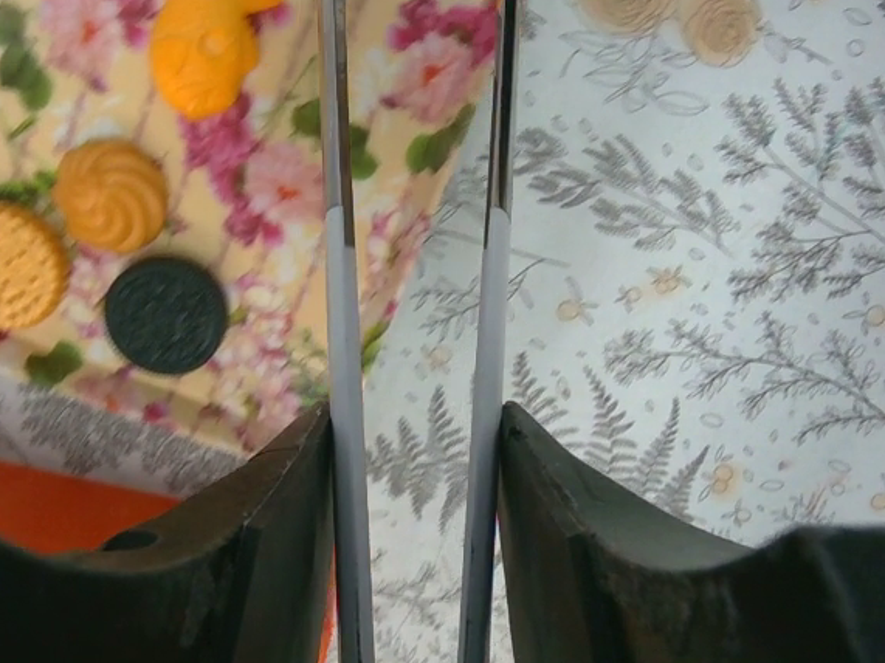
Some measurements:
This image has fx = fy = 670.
Picture this frame reflected across its horizontal center line. On which side of the orange cookie at (0,261), left or right, does the black cookie at (165,301) land?
Answer: right
Numbering them 1 and 2 from the right in this photo, which gets number 1, the orange cookie at (0,261) or the black cookie at (165,301)?
Answer: the black cookie
